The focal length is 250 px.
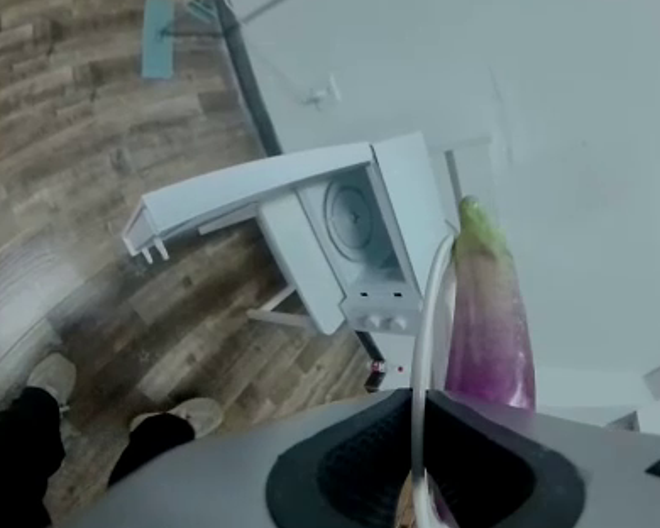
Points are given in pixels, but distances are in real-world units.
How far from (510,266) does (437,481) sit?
10.5 cm

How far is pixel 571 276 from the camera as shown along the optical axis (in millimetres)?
575

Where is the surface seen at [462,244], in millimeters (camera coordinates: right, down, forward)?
(66, -10, 116)

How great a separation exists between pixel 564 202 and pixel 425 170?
1.351 ft

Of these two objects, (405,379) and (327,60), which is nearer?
(327,60)

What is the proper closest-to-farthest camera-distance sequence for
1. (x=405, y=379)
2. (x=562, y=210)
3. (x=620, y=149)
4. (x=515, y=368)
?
1. (x=515, y=368)
2. (x=620, y=149)
3. (x=562, y=210)
4. (x=405, y=379)

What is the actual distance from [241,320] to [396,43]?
101.6cm

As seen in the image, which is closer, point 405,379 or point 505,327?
point 505,327

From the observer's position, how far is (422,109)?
622 millimetres

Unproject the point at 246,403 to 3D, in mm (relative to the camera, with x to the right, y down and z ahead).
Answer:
(-335, 510, 921)

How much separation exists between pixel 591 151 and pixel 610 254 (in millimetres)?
333

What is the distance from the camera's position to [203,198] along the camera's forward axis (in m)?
0.23

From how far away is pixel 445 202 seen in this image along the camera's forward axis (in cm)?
69.8

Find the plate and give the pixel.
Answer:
[429, 342]

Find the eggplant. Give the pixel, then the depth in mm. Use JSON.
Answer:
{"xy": [488, 325], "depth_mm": 98}

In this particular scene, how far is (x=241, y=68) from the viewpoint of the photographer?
91.3 cm

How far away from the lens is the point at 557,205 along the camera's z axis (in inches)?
20.26

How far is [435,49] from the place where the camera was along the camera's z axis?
1.695 ft

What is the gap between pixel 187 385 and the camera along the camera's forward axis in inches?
31.06

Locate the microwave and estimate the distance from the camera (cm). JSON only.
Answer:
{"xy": [357, 234], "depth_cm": 71.1}
